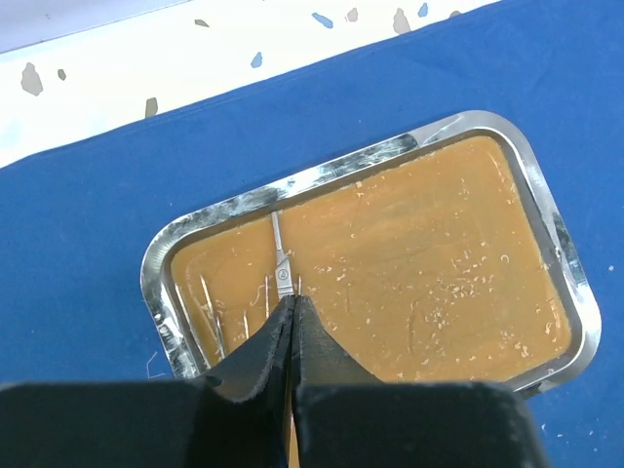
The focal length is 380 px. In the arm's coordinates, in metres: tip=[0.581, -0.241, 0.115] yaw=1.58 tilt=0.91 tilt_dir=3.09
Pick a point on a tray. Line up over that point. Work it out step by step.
Tray: at (326, 177)
Going straight down, the gripper lands at: (291, 286)
Error right in the picture ≈ 0.021 m
Error up in the picture ≈ 0.066 m
Picture right, in the arm's axes = (cos(yaw), sin(yaw)) = (cos(1.58), sin(1.58)) = (-0.009, 1.000)
Picture up, in the arm's axes = (-sin(yaw), cos(yaw)) = (-1.000, -0.009)
Move = error right * picture right + error up * picture up = 0.021 * (-0.009, 1.000) + 0.066 * (-1.000, -0.009) = (-0.066, 0.020) m
New position = tip + move = (0.581, -0.241) + (-0.066, 0.020) = (0.515, -0.221) m
Length of the move = sqrt((-0.066)^2 + 0.020^2) = 0.069 m
Lined up to begin with (within 0.02 m)? 0.069 >= 0.02, so no
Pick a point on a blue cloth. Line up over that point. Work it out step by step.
Blue cloth: at (85, 205)
Going straight down, the gripper lands at: (291, 286)
Error right in the picture ≈ -0.123 m
Error up in the picture ≈ 0.047 m
Picture right, in the arm's axes = (cos(yaw), sin(yaw)) = (cos(1.58), sin(1.58)) = (-0.009, 1.000)
Picture up, in the arm's axes = (-sin(yaw), cos(yaw)) = (-1.000, -0.009)
Move = error right * picture right + error up * picture up = -0.123 * (-0.009, 1.000) + 0.047 * (-1.000, -0.009) = (-0.046, -0.123) m
New position = tip + move = (0.581, -0.241) + (-0.046, -0.123) = (0.535, -0.364) m
Length of the move = sqrt((-0.046)^2 + (-0.123)^2) = 0.131 m
Lined up to begin with (within 0.02 m)? 0.131 >= 0.02, so no
